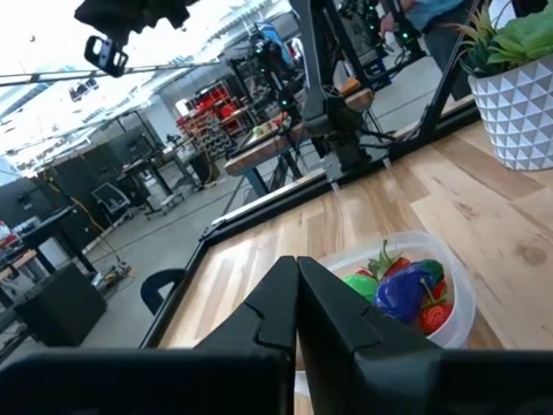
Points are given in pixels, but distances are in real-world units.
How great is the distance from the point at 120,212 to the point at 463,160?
5.388m

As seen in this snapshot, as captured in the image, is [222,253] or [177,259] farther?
[177,259]

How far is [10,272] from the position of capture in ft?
11.104

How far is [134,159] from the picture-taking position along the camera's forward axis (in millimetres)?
5648

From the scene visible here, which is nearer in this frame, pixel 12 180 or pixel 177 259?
pixel 177 259

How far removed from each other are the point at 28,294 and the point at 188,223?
189.1cm

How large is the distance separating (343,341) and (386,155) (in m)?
0.715

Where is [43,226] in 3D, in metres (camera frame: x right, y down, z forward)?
(-2.726, 0.222, 4.262)

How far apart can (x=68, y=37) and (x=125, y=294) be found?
3.833 m

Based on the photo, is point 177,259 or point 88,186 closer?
point 177,259

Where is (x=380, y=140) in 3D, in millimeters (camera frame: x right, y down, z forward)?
(214, -139, 774)

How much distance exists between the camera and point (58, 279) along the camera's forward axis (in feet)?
11.767

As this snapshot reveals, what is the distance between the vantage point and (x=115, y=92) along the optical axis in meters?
5.494

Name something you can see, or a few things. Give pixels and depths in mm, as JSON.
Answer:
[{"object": "plant", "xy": [542, 91], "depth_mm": 420}, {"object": "filled tub", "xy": [462, 326], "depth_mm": 263}]

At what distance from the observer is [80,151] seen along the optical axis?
527.2 cm

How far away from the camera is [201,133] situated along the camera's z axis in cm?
553.7

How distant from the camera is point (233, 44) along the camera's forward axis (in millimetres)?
5346

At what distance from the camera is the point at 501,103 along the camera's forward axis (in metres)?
0.453
